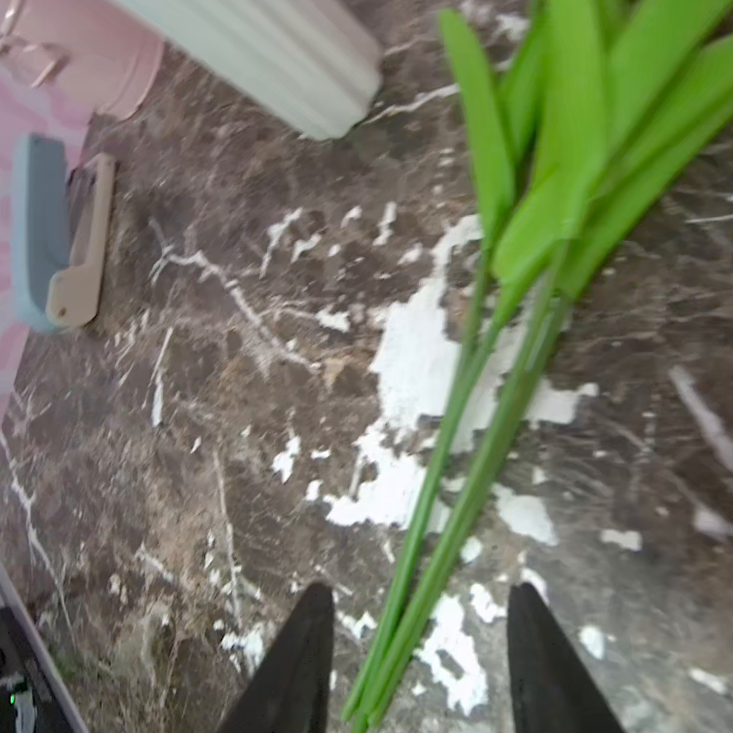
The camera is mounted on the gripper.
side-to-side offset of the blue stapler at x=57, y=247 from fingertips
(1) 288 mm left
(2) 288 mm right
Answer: 1
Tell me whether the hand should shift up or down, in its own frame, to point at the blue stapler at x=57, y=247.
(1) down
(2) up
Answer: 1
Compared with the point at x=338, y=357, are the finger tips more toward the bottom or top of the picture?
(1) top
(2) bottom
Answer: 2
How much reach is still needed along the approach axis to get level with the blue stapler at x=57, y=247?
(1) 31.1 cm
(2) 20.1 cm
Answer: 1
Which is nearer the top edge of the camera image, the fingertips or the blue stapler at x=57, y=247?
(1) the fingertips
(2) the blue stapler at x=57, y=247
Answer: 2
